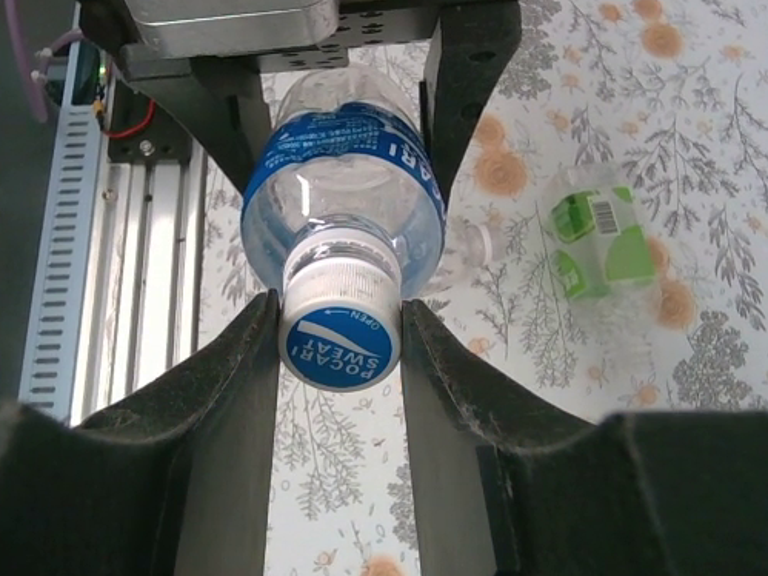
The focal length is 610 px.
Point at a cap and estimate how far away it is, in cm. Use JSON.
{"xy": [340, 311], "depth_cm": 13.3}
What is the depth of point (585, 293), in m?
0.456
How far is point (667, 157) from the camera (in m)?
0.536
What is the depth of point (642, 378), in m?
0.468
